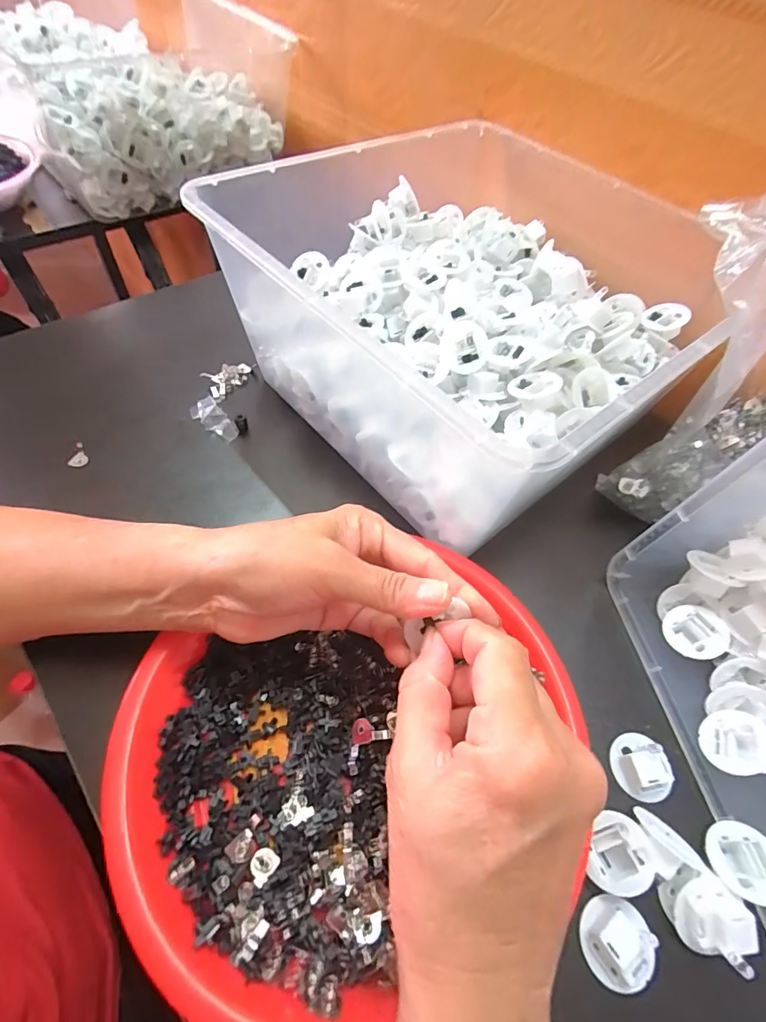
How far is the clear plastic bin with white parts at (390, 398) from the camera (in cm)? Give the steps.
Endpoints: (195, 179), (512, 521)
True size ~ 36.6 cm
Size in pixels = sqrt((512 - 195)**2 + (521 - 179)**2) = 466 px
Focal length ~ 470 px
Distance = focal length * true size / size in pixels = 470 * 36.6 / 466 = 36.9 cm
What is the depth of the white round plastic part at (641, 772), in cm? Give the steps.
Endpoints: (640, 733), (640, 802)
True size ~ 3.7 cm
Size in pixels = 802 - 733 = 69 px
Distance = focal length * true size / size in pixels = 470 * 3.7 / 69 = 25.2 cm
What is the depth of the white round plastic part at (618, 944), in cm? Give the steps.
Endpoints: (618, 898), (618, 994)
True size ~ 4.3 cm
Size in pixels = 994 - 898 = 96 px
Distance = focal length * true size / size in pixels = 470 * 4.3 / 96 = 21.1 cm
